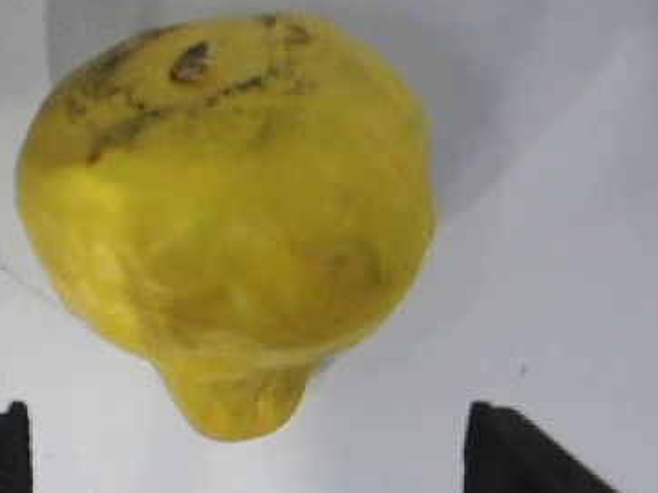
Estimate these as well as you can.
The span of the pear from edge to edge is 6.6 cm.
